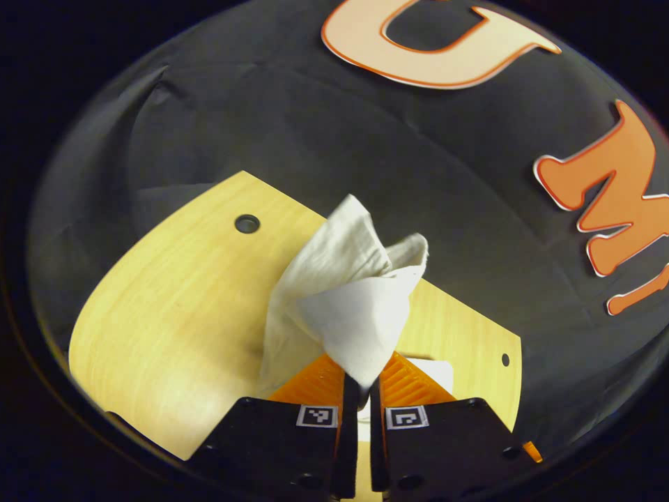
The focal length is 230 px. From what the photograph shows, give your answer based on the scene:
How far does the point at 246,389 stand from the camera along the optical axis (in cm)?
26.1

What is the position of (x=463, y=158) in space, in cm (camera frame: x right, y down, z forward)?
(18.3, -15.6, 25.9)

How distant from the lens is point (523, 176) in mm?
222

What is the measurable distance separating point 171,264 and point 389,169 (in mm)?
436

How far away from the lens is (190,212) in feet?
1.37

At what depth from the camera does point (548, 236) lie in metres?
0.26

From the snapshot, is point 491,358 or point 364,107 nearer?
point 364,107

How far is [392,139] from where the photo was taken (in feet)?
0.96

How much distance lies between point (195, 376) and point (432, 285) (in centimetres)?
59.0

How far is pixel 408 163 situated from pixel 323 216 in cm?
26.6

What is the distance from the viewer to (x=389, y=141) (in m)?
0.30

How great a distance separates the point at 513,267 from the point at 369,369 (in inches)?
17.75

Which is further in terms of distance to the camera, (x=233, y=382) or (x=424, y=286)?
(x=424, y=286)

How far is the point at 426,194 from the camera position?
34.7 centimetres

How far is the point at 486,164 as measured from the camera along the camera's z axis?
0.24m

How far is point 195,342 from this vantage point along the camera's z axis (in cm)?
27.5

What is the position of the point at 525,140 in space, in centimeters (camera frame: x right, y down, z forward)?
(24.7, -17.4, 17.9)

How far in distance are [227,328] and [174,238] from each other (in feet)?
0.76

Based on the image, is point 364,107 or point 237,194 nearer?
point 364,107

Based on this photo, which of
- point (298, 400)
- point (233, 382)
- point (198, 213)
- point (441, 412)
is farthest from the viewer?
point (198, 213)

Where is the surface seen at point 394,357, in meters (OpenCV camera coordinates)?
(0.034, 0.072, 0.115)

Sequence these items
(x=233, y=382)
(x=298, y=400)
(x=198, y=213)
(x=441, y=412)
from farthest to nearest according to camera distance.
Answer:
(x=198, y=213) → (x=233, y=382) → (x=298, y=400) → (x=441, y=412)

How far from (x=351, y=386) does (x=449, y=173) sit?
13.30 inches
